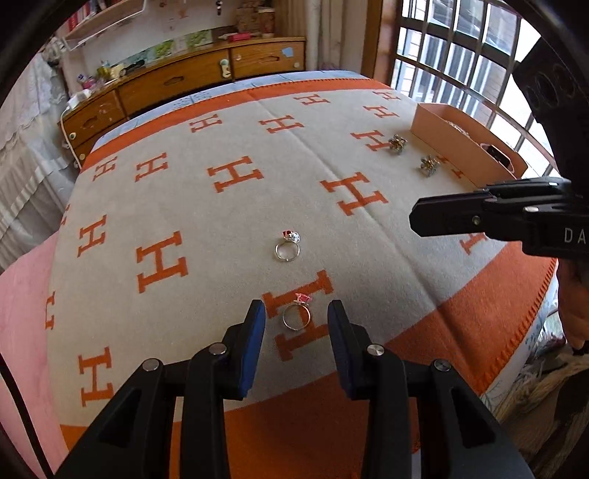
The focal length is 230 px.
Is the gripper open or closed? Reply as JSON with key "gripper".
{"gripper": "open"}
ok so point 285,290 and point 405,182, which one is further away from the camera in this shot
point 405,182
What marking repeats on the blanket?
An orange letter H repeats across the blanket.
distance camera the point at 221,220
17.5 cm
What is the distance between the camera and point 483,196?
8.2 cm
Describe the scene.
A black gripper is held over a cream and orange blanket, with two rings with red tops lying in front of it. Two small shiny pieces and an open box sit farther back on the right. Behind the blanket are wooden drawers and a barred window.
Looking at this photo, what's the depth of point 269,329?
13.1 cm
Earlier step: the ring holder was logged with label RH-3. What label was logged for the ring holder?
RH-3
